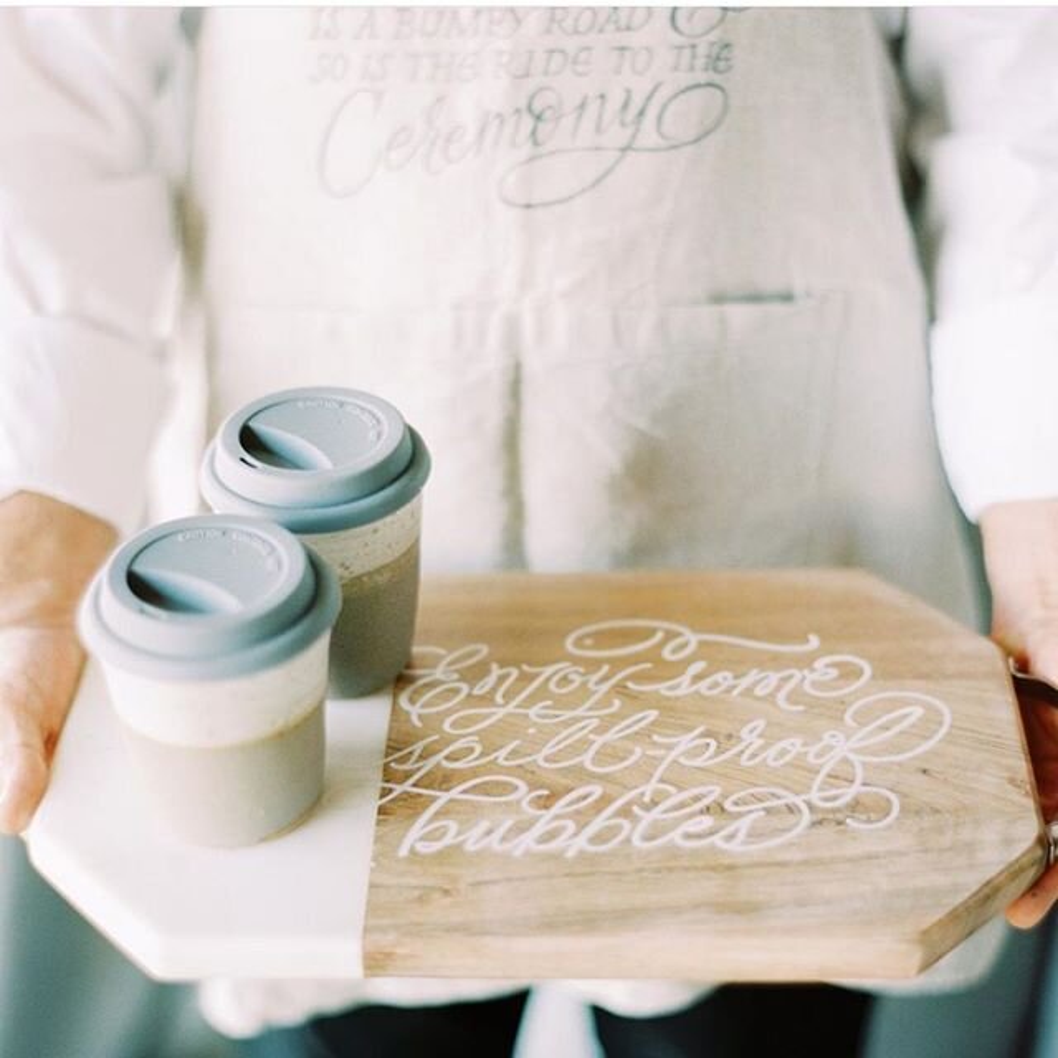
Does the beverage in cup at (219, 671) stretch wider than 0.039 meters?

Yes

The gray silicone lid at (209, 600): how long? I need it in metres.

0.092 meters

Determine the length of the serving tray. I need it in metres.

0.383 meters

